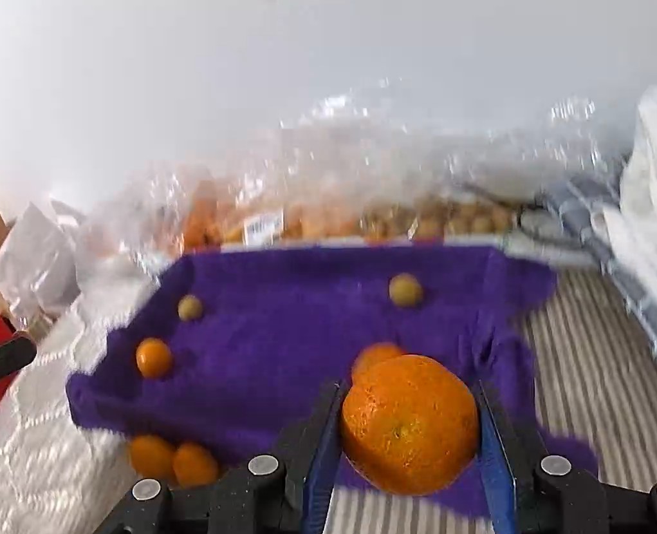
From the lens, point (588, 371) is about 0.23m away.
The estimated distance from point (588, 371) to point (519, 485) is 0.22m.
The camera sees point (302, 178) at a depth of 0.46m.
